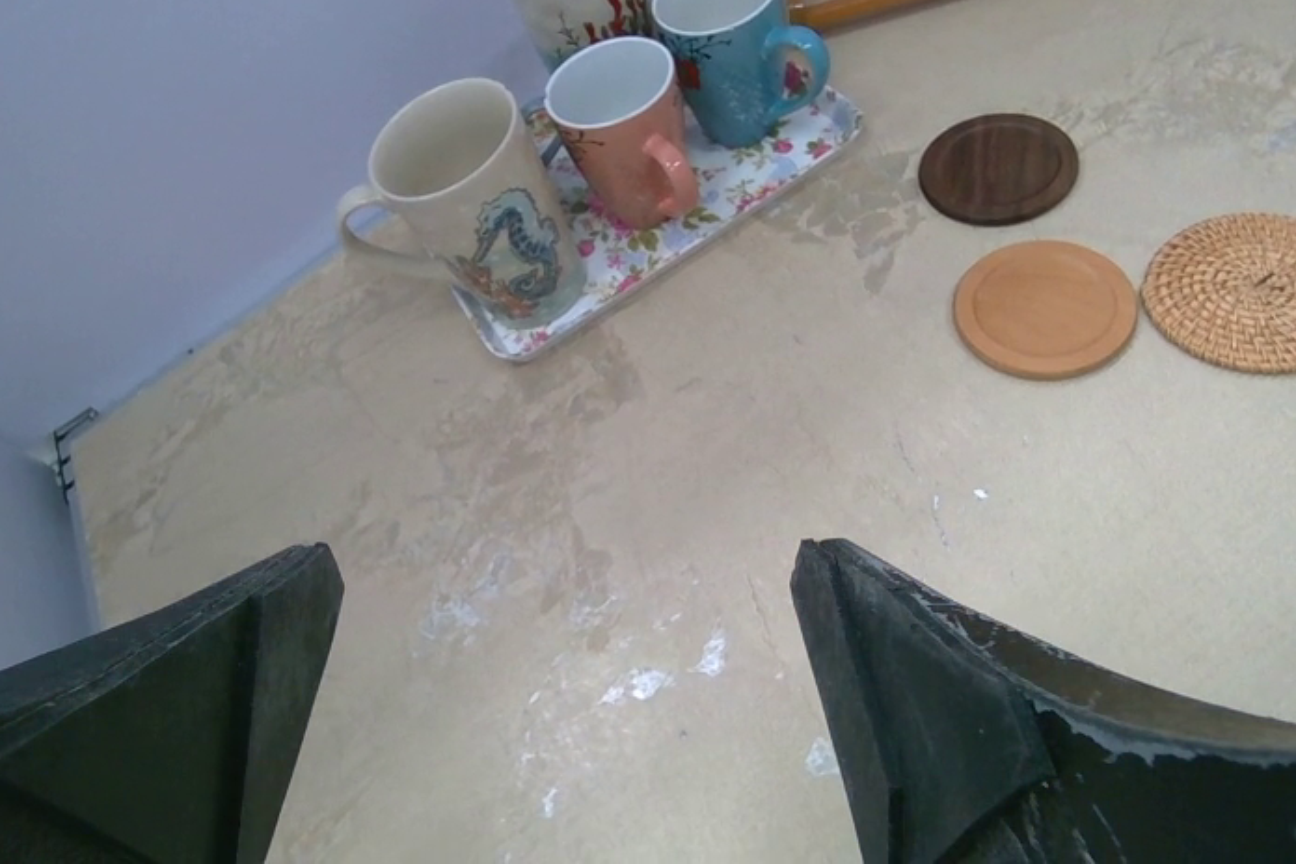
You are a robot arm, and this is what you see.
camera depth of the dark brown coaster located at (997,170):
49 cm
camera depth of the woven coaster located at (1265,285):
40 cm
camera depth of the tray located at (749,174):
55 cm
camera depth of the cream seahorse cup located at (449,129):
47 cm
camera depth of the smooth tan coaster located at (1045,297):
43 cm
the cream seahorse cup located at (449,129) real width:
13 cm
